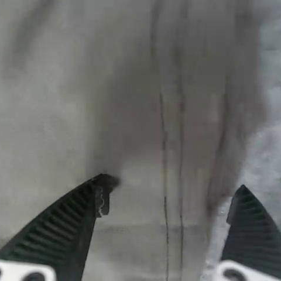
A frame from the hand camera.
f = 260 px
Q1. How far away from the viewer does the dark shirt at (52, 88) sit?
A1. Close to 113 mm.

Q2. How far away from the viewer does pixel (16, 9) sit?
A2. Close to 97 mm.

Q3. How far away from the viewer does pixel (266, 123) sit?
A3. Close to 127 mm.

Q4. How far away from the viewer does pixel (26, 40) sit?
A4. Close to 103 mm.

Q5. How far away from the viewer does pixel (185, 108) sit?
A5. Close to 116 mm.

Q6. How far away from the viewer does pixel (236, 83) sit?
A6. Close to 110 mm.

